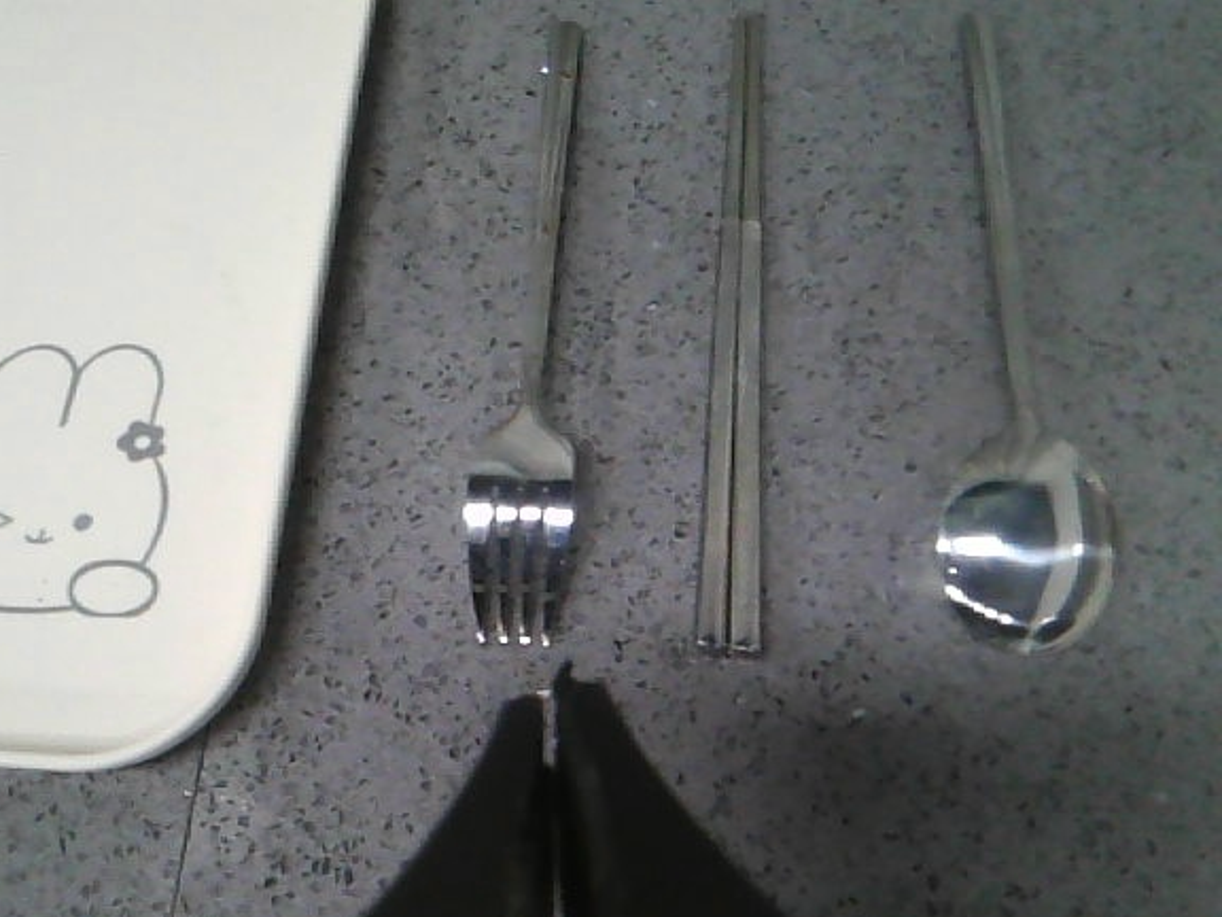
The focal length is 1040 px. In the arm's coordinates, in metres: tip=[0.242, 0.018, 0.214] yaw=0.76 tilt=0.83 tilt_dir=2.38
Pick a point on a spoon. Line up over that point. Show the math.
Spoon: at (1019, 465)
Where the gripper would land: (597, 879)
Error right in the picture: about 0.100 m
Error up in the picture: about 0.086 m
Picture right, in the arm's axes = (cos(yaw), sin(yaw)) = (cos(0.76), sin(0.76)) = (0.725, 0.689)
Picture up, in the arm's axes = (-sin(yaw), cos(yaw)) = (-0.689, 0.725)
Move = error right * picture right + error up * picture up = 0.100 * (0.725, 0.689) + 0.086 * (-0.689, 0.725) = (0.013, 0.131) m
New position = tip + move = (0.242, 0.018) + (0.013, 0.131) = (0.255, 0.149) m
Length of the move = sqrt(0.013^2 + 0.131^2) = 0.132 m
Lined up before moving (within 0.02 m)? 0.132 >= 0.02, so no
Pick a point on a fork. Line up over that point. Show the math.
Fork: at (527, 421)
Where the gripper would land: (597, 879)
Error right in the picture: about -0.011 m
Error up in the picture: about 0.096 m
Picture right, in the arm's axes = (cos(yaw), sin(yaw)) = (cos(0.76), sin(0.76)) = (0.725, 0.689)
Picture up, in the arm's axes = (-sin(yaw), cos(yaw)) = (-0.689, 0.725)
Move = error right * picture right + error up * picture up = -0.011 * (0.725, 0.689) + 0.096 * (-0.689, 0.725) = (-0.074, 0.062) m
New position = tip + move = (0.242, 0.018) + (-0.074, 0.062) = (0.168, 0.080) m
Length of the move = sqrt((-0.074)^2 + 0.062^2) = 0.097 m
Lined up before moving (within 0.02 m)? 0.097 >= 0.02, so no
